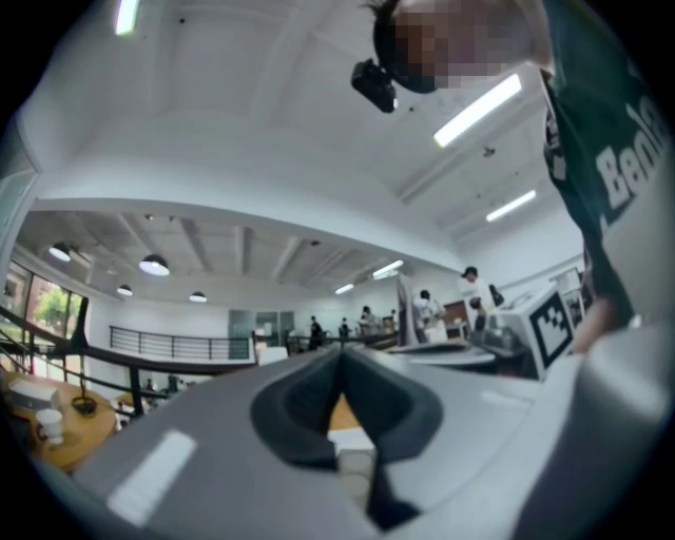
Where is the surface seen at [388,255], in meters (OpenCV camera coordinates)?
(0.739, -0.219, 2.313)

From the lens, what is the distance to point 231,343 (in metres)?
5.379

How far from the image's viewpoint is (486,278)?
3.631 meters

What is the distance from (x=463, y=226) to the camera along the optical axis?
3.813 m

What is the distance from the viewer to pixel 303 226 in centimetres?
149.9

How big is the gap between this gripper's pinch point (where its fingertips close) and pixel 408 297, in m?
1.626

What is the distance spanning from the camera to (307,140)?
2.023 m

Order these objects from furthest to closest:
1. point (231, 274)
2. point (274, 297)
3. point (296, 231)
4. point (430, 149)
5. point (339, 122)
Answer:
1. point (274, 297)
2. point (231, 274)
3. point (430, 149)
4. point (339, 122)
5. point (296, 231)

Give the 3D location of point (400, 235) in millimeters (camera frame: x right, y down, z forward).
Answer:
(977, -556, 2427)

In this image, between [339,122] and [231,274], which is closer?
[339,122]

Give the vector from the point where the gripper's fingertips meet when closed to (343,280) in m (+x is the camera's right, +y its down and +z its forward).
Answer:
(0.177, 0.379, 6.963)

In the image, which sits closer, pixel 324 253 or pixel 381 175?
pixel 381 175

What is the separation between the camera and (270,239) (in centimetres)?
435.1

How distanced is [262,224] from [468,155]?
11.127 feet

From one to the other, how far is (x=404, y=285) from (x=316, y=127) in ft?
8.122

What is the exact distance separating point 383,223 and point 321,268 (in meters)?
3.587

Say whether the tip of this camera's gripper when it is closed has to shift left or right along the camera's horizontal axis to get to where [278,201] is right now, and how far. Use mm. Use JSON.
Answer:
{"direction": "left", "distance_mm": 600}

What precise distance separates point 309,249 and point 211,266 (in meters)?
3.863

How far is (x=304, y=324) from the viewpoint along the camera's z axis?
701.0 cm

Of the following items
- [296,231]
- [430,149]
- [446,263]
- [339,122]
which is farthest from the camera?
[446,263]

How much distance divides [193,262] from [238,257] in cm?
161.5

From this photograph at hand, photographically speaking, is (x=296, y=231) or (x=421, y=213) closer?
(x=296, y=231)

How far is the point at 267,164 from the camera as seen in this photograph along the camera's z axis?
1.541 metres

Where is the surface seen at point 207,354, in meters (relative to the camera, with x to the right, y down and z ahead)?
(-5.012, 3.222, 4.609)

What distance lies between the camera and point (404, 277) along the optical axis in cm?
165.5

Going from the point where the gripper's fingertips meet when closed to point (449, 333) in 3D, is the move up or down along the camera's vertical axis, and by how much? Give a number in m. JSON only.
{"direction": "down", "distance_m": 1.845}

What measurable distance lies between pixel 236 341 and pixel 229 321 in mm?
898
